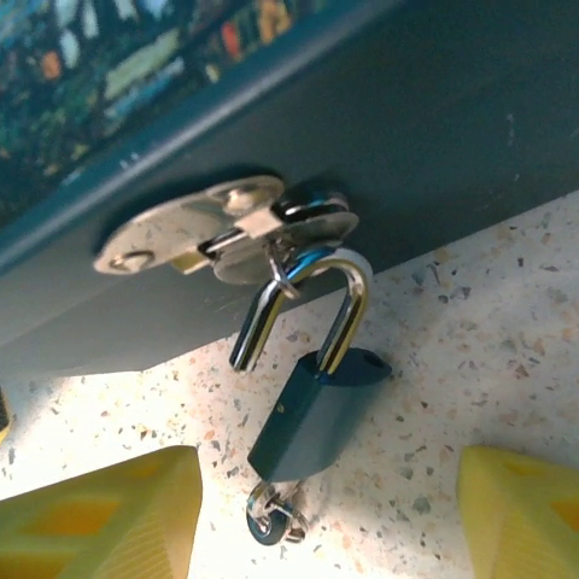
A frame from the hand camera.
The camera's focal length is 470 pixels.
1. If a scanner read this picture from top to bottom, which of the metal hasp at (217,229) or the key at (275,516) would get scanned first?
the metal hasp
2. If a scanner read the photo column by column starting from the right, which would it reach first: the metal hasp at (217,229) or the padlock at (314,422)?
the padlock
3. If you cut out the metal hasp at (217,229) and the padlock at (314,422) and pasted them in a row keeping their left-to-right order, which would be leftmost, the metal hasp at (217,229) or the padlock at (314,422)?
the metal hasp
4. A robot reported the metal hasp at (217,229) as the more distant object compared with the key at (275,516). Was that report accurate?
no
5. Sorting objects by depth in ascending order, with depth measured from the camera, which comes last, the padlock at (314,422) or the metal hasp at (217,229)?
the padlock
